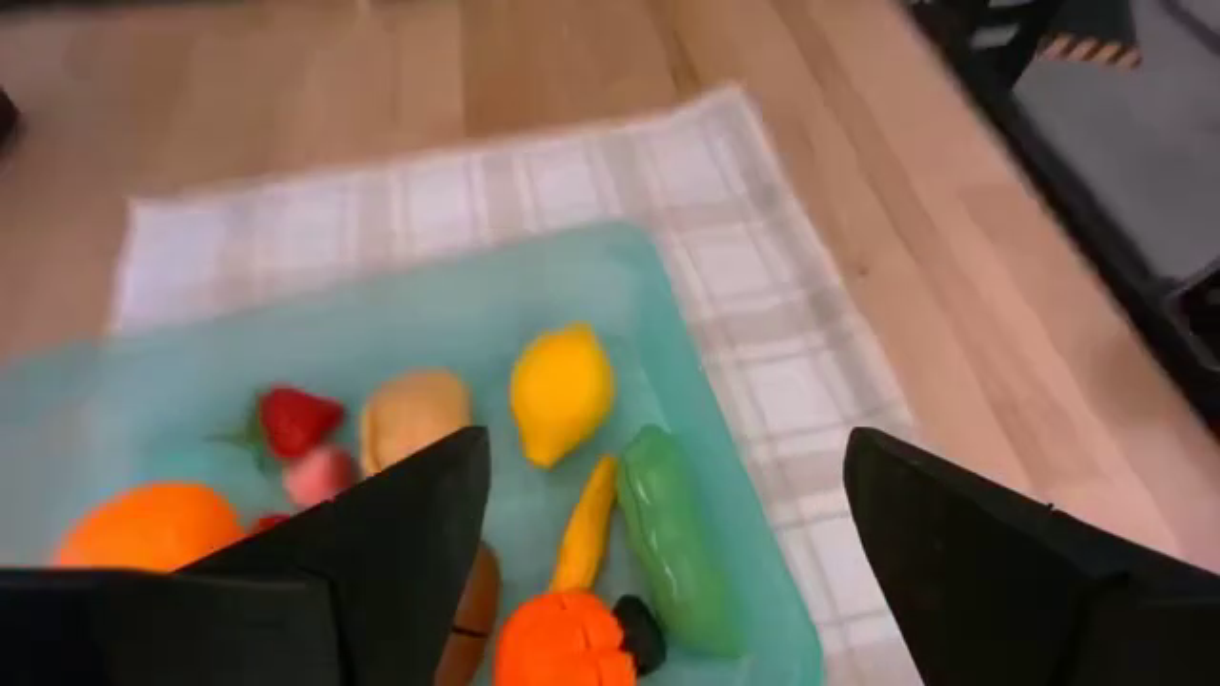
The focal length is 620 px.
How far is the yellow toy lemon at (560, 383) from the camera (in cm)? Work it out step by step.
True size ≈ 4.6 cm
Opposite edges: (545, 334), (578, 442)
Size in pixels = √((578 − 545)² + (442 − 334)²) = 113 px
Distance = focal length × true size ÷ size in pixels = 620 × 4.6 ÷ 113 = 25.2 cm
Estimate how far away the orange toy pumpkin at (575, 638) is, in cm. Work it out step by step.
True size ≈ 5.5 cm
Opposite edges: (500, 638), (660, 638)
Size in pixels = 660 − 500 = 160 px
Distance = focal length × true size ÷ size in pixels = 620 × 5.5 ÷ 160 = 21.3 cm
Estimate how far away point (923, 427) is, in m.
0.276
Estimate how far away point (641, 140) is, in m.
0.379
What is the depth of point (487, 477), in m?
0.105
